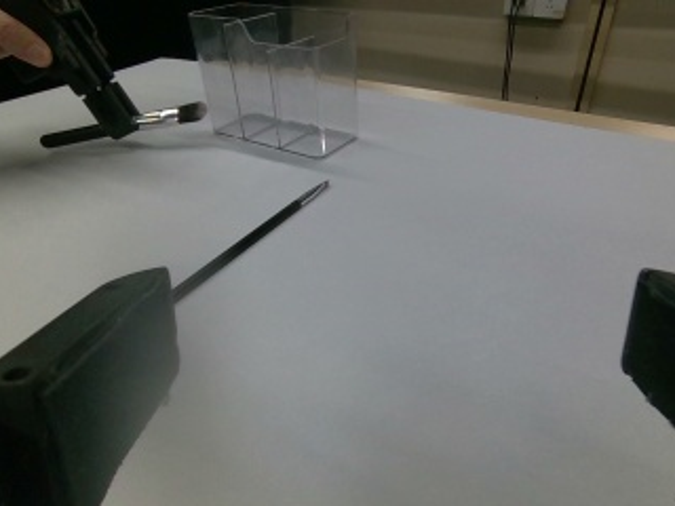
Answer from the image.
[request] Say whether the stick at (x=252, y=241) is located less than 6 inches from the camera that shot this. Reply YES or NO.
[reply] NO.
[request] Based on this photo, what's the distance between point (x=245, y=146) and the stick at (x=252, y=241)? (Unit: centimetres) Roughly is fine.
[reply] 15 centimetres.
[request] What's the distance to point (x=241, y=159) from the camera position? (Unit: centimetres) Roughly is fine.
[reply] 38 centimetres.
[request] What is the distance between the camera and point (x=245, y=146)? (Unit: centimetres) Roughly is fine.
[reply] 40 centimetres.
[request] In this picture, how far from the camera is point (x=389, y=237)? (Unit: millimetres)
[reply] 275 millimetres.
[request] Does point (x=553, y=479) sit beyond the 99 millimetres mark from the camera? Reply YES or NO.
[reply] YES.
